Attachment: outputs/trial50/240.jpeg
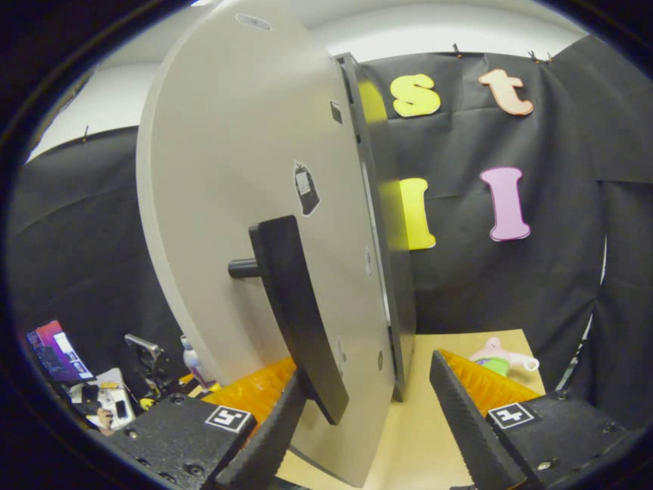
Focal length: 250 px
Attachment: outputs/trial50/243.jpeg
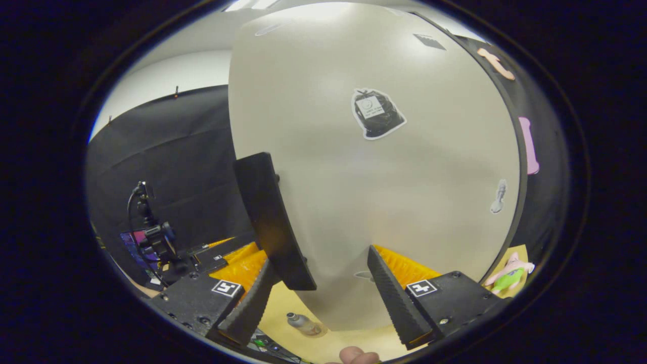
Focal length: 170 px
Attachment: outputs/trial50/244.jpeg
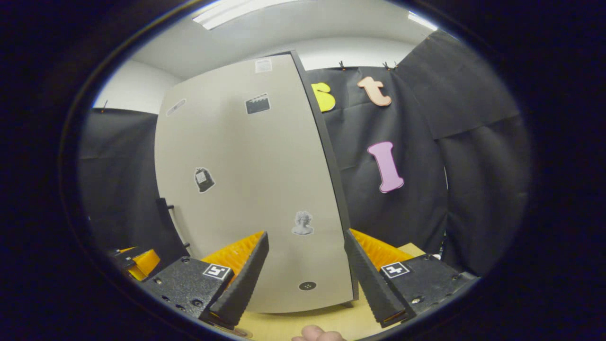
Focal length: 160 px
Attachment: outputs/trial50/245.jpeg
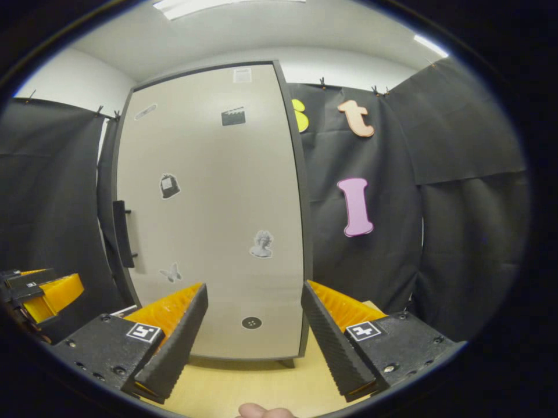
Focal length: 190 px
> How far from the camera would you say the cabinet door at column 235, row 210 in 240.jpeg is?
Estimated at 0.122 meters.
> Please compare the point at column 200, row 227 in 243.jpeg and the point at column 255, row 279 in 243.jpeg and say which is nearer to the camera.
The point at column 255, row 279 in 243.jpeg, it seems.
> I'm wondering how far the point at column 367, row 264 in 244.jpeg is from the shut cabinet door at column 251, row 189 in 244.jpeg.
Roughly 0.200 meters.
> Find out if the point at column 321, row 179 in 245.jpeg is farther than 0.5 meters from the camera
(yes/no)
Yes
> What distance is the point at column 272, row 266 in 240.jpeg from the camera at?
Depth: 0.094 meters.
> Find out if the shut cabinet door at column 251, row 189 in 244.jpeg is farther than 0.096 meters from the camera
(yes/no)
Yes
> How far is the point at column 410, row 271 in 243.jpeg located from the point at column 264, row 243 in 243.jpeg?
Somewhere around 0.105 meters.
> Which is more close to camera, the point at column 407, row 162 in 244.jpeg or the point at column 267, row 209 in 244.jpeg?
That's the point at column 267, row 209 in 244.jpeg.
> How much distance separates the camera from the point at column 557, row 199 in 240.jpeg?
Roughly 0.474 meters.
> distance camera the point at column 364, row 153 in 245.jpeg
Roughly 0.711 meters from the viewpoint.
